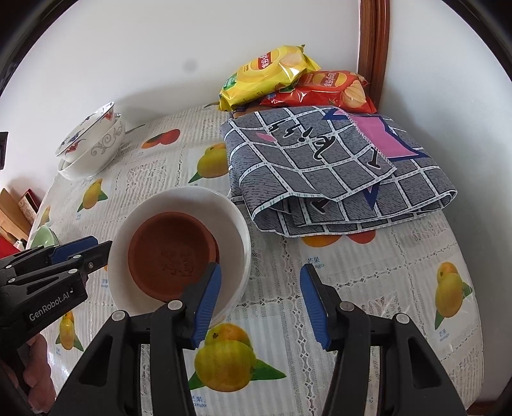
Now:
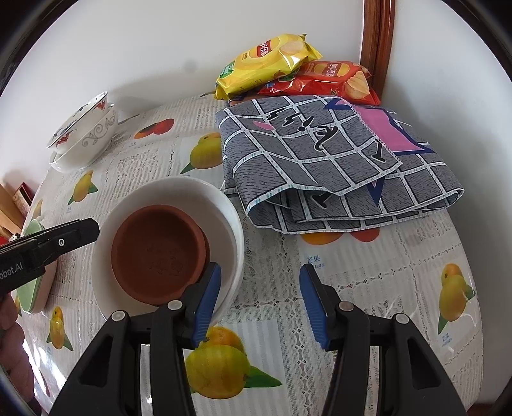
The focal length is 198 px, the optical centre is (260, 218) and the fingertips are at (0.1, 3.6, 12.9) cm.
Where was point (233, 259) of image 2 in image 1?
[240, 261]
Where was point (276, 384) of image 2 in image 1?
[281, 376]
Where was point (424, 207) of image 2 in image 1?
[418, 210]
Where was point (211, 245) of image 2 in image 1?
[220, 248]
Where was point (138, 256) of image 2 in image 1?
[152, 259]
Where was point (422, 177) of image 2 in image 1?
[416, 181]
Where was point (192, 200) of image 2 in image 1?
[202, 207]
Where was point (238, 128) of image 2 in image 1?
[242, 140]
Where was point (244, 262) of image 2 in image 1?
[250, 263]
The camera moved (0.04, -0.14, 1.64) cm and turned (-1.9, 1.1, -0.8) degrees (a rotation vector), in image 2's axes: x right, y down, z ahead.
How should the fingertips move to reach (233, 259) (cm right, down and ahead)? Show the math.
In image 1: (240, 261)
Lens distortion: small
With the camera's turn undone = (240, 261) rotated by (1.9, -1.1, 0.8) degrees = (236, 254)
Parallax in y = 254 - 259 = -5 px, too small to triangulate
Depth by eye ≈ 12.2 cm
Right of the camera = (x - centre x) × depth / focal length = (233 - 260) × 12.2 / 198 = -1.7 cm
Down from the camera = (y - centre y) × depth / focal length = (259 - 218) × 12.2 / 198 = 2.5 cm
Offset = (right, down, depth) - fingertips = (-1.7, 2.5, 12.2) - (0.1, 3.6, 12.9) = (-1.8, -1.1, -0.7) cm
Would closing now pinch that exact spot? maybe
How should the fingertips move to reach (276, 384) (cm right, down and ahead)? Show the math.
In image 1: (281, 376)
Lens distortion: too large to triangulate
Depth by eye ≈ 11.1 cm
Right of the camera ≈ 1.3 cm
Down from the camera ≈ 12.7 cm
Offset = (right, down, depth) - fingertips = (1.3, 12.7, 11.1) - (0.1, 3.6, 12.9) = (1.2, 9.1, -1.8) cm
Would closing now pinch that exact spot? no
